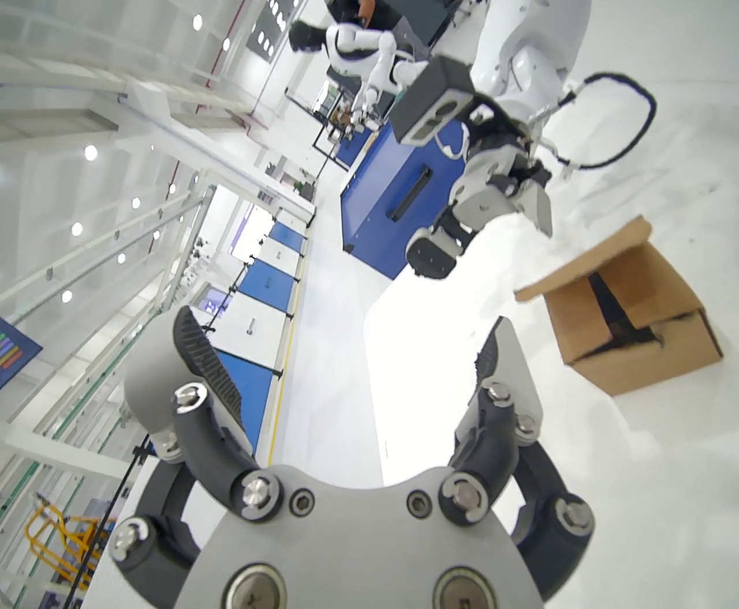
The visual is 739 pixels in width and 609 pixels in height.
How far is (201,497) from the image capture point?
2.256m

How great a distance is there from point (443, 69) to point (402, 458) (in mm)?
441

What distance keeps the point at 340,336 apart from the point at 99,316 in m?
5.435

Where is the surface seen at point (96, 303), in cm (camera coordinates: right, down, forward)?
(-511.5, -17.4, 509.9)

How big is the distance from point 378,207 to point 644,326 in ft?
1.861

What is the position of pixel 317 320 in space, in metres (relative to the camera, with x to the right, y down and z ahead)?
(-0.542, 0.111, 3.598)

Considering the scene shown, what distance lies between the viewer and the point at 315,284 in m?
4.580

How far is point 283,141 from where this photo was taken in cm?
723.9

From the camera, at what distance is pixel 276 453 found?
2751 millimetres

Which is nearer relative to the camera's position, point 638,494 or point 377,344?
point 638,494

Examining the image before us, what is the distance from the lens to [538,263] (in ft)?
1.157

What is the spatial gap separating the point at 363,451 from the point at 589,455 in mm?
1590

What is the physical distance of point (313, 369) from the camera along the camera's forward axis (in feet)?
9.603

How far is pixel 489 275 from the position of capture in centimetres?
41.6

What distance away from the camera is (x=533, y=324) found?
32.3 centimetres

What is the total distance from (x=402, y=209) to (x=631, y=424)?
0.548m

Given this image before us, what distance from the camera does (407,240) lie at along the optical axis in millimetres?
681

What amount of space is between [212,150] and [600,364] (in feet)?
24.718

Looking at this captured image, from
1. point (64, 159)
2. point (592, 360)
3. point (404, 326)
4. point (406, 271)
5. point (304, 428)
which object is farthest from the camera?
point (64, 159)

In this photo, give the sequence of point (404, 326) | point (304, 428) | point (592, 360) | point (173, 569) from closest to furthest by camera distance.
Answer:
point (173, 569) < point (592, 360) < point (404, 326) < point (304, 428)

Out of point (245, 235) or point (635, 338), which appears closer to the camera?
point (635, 338)

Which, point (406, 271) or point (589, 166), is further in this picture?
point (406, 271)

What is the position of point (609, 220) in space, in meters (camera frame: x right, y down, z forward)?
(0.281, -0.103, 0.294)
